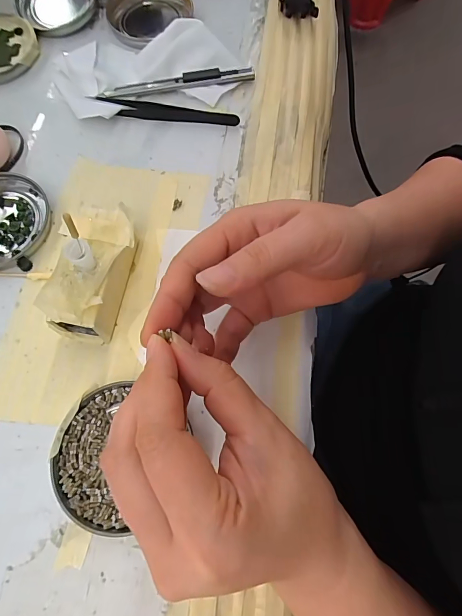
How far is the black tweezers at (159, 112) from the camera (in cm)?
29.9
